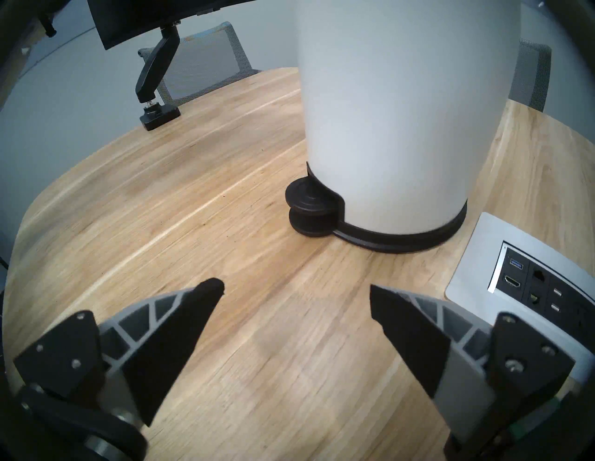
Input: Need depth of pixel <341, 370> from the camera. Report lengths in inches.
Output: About 5.8 inches
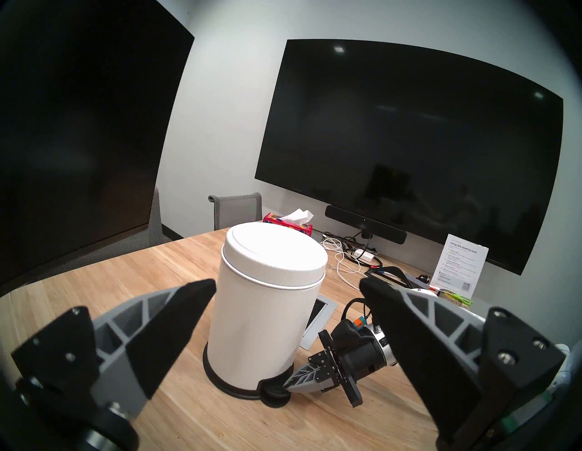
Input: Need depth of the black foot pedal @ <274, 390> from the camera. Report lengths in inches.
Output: About 13.4 inches
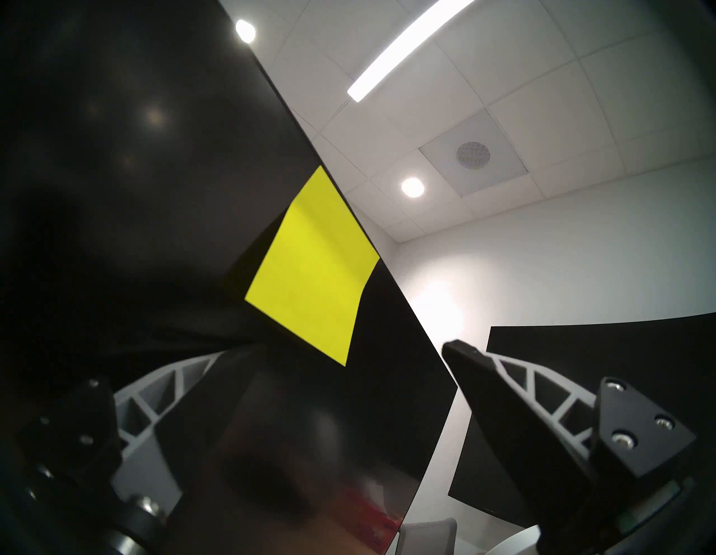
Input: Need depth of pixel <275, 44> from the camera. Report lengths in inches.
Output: About 66.5 inches
